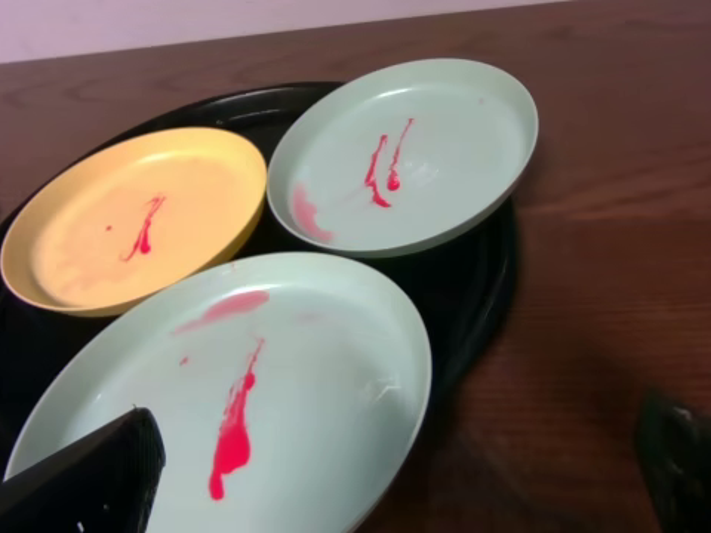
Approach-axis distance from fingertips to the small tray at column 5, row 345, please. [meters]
Roughly 0.170 m.

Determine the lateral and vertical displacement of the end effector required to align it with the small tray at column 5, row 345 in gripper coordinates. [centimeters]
Move 23.3 cm left and 9.5 cm down.

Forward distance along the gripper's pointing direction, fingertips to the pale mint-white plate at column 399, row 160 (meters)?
About 0.262 m along the axis.

